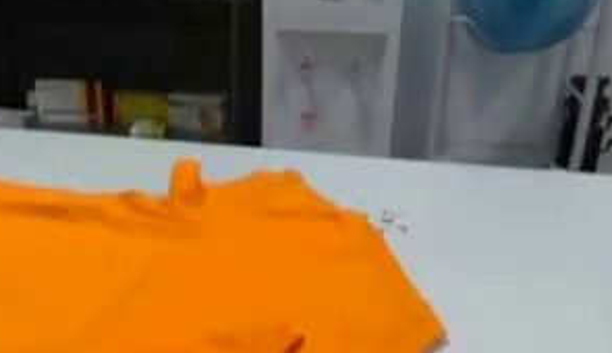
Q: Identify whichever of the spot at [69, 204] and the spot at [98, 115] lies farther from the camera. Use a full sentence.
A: From the camera's viewpoint, the farther of the spot at [69, 204] and the spot at [98, 115] is the spot at [98, 115].
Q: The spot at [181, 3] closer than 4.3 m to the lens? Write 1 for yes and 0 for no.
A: 1
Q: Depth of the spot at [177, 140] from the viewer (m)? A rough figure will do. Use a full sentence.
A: The spot at [177, 140] has a depth from the camera of 1.8 m.
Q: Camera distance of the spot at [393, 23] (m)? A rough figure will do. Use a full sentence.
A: From the lens, the spot at [393, 23] is about 1.5 m away.
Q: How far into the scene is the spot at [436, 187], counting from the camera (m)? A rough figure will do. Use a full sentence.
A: Looking through the camera, the spot at [436, 187] is about 0.6 m away.
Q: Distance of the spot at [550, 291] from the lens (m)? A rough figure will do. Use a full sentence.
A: In this image, the depth of the spot at [550, 291] is roughly 0.4 m.
